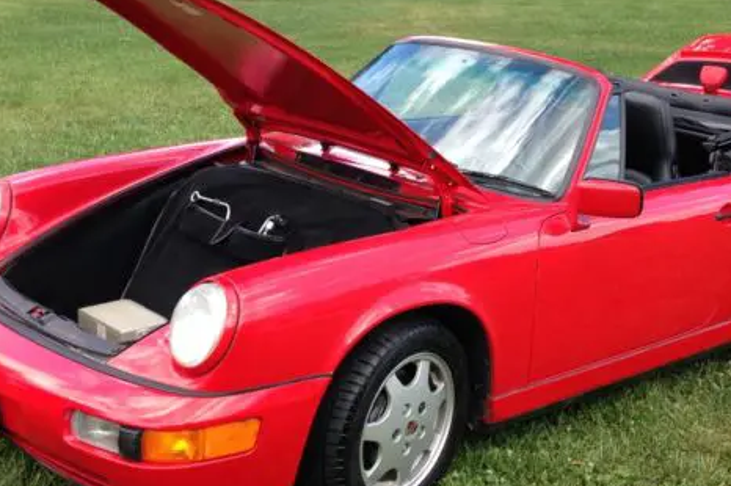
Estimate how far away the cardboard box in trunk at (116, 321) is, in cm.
328.1
